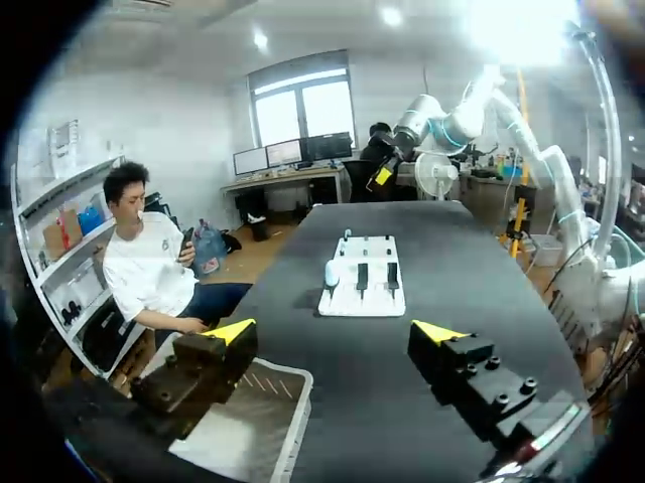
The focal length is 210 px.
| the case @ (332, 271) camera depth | 39.9cm |
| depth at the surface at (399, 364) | 25.5cm |
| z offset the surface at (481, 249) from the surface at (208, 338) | 41.5cm |
